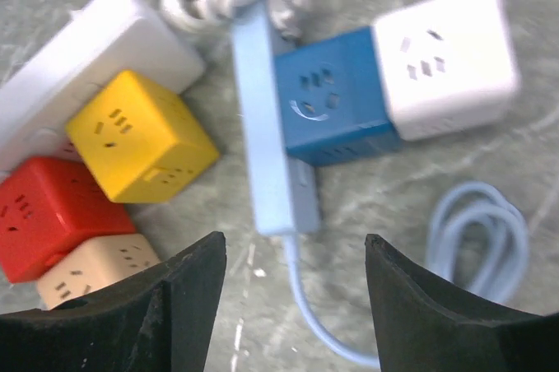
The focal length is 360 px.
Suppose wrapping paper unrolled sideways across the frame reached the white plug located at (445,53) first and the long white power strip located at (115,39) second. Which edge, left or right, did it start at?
right
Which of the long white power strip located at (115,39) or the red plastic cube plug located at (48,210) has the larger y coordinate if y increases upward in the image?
the long white power strip
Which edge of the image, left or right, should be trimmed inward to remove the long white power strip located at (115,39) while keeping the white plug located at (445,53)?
left
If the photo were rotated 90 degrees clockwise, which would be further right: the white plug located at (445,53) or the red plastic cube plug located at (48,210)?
the white plug
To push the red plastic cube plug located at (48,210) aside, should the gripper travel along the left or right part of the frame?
left
